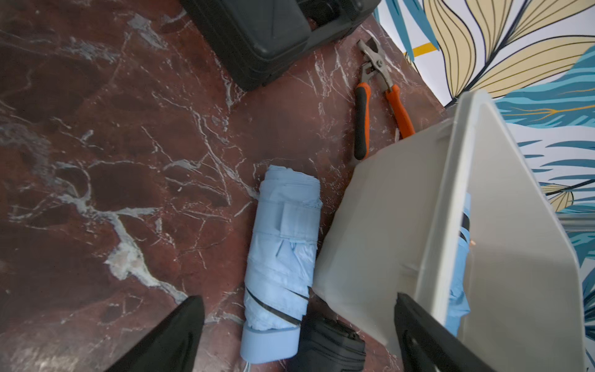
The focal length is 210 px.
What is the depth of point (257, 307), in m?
0.175
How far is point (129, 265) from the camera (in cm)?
15.8
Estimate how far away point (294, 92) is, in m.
0.257
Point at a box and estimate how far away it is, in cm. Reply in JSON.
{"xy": [386, 225], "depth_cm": 16.7}
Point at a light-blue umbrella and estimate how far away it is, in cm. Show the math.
Location: (284, 245)
Endpoints: (247, 262), (314, 271)
Apparent span = √((314 − 247)² + (271 − 262)²) = 68 px
Physical span ≈ 6.3 cm
Distance = focal length × physical span ÷ apparent span = 210 × 6.3 ÷ 68 = 19.5 cm
